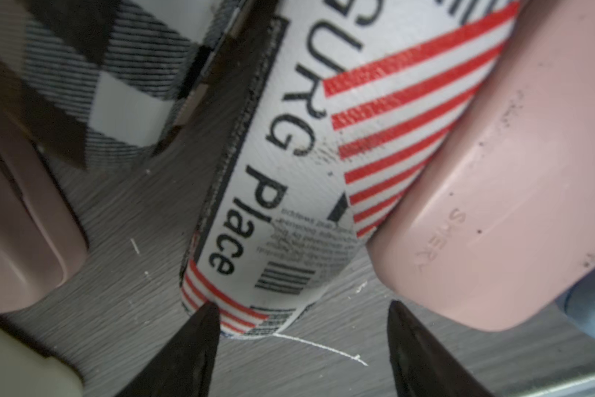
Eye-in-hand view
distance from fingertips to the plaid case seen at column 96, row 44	0.10m.
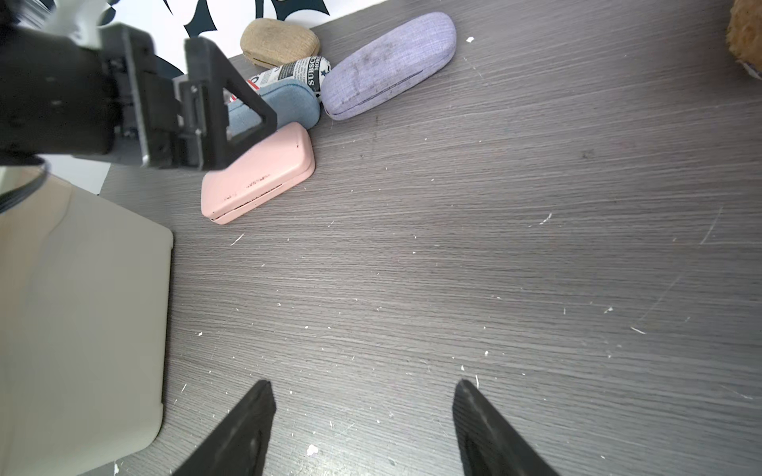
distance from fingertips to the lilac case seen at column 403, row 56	0.30m.
